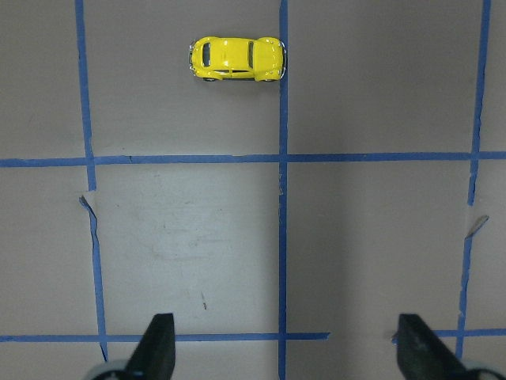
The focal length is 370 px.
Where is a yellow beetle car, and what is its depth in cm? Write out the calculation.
Position in the image: (218, 58)
Endpoints: (189, 58), (285, 58)
Span in pixels = 285 − 189 = 96 px
Real span ≈ 11.2 cm
Depth = focal length × real span / span in pixels = 370 × 11.2 / 96 = 43.2 cm
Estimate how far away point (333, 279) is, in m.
0.484
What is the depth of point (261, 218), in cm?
47.1
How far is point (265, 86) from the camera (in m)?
0.448
